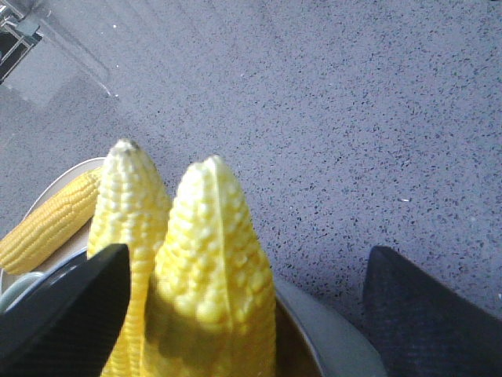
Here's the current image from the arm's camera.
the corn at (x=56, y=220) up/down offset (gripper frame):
down by 4.8 inches
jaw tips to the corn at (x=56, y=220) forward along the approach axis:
10.7 inches
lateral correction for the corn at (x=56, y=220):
left
